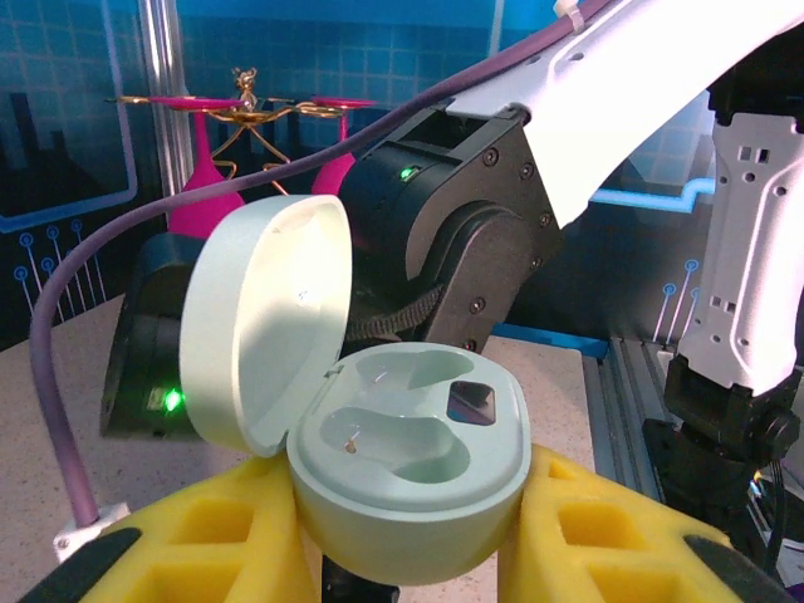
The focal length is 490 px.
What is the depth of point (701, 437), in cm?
41.7
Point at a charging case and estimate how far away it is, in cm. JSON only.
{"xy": [403, 436], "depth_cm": 7.9}
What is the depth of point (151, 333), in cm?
14.5
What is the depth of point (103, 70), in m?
0.676
